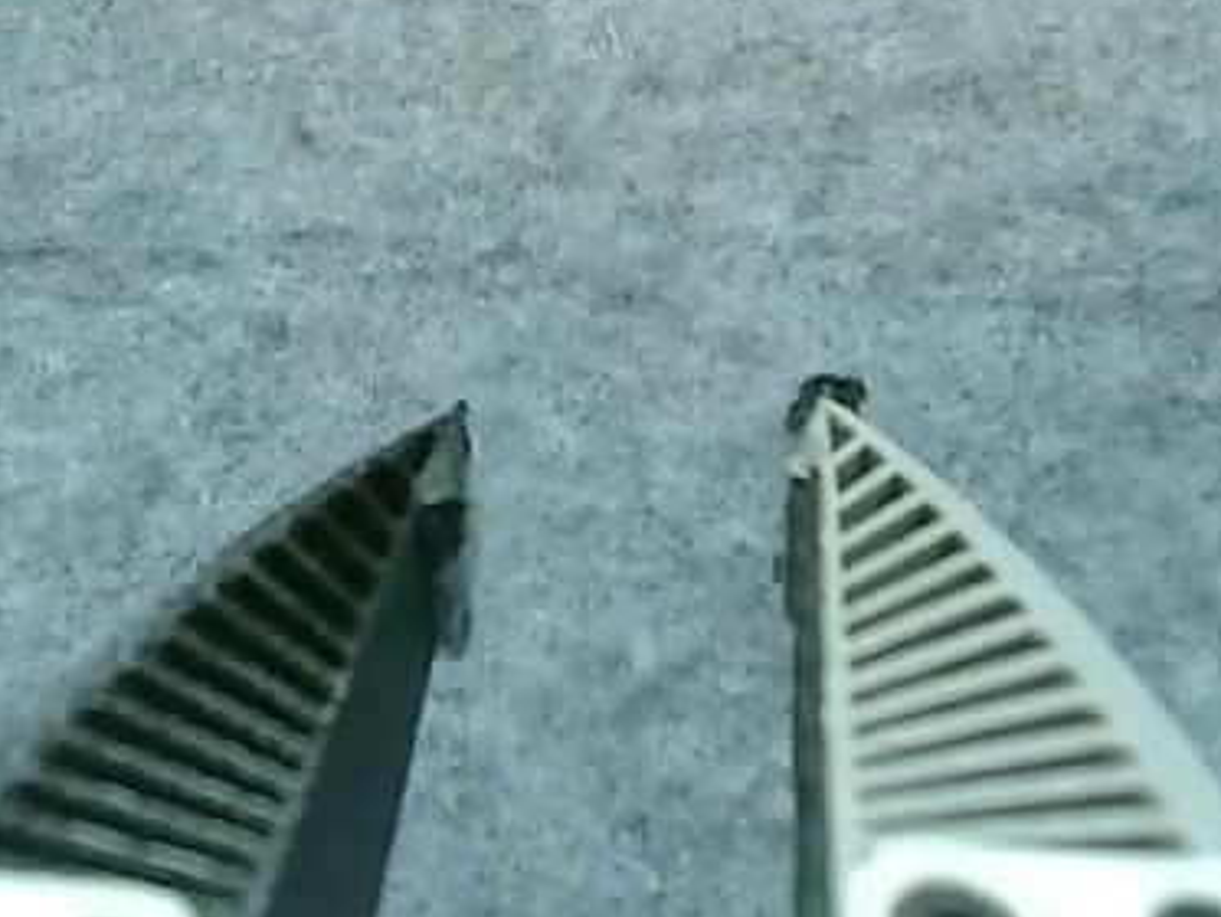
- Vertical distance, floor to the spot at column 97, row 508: 0 centimeters.
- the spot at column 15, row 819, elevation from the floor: 11 centimeters.
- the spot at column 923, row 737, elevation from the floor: 9 centimeters.
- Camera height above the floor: 19 centimeters.
